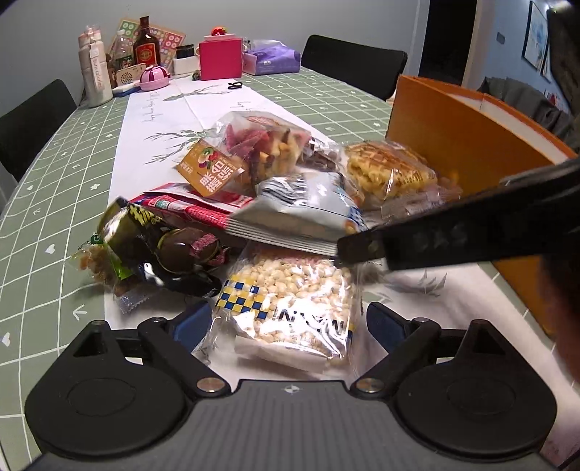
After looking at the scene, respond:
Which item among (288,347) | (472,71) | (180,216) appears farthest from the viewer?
(472,71)

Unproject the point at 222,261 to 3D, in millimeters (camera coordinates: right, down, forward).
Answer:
(-44, 13, 170)

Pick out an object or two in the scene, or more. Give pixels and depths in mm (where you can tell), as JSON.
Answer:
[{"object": "green checked tablecloth", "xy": [54, 174]}, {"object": "white runner", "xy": [174, 120], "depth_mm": 405}, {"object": "red packet", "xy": [189, 210], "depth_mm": 187}]

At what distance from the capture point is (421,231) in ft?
0.271

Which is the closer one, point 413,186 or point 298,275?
point 298,275

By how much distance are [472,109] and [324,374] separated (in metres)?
0.244

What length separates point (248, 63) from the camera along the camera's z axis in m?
0.660

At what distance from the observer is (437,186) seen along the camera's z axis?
0.213m

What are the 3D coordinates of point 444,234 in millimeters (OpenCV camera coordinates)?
(49, -2, 76)

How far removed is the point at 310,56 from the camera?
79.1 cm

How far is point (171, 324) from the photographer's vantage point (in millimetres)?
97

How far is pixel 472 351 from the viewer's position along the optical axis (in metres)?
0.066

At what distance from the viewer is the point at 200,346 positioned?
147 mm

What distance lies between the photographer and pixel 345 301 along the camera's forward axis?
139 mm

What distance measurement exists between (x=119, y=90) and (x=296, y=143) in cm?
70.8

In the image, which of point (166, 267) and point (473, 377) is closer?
point (473, 377)

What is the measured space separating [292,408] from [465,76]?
2.625 m

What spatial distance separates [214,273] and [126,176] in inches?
8.28
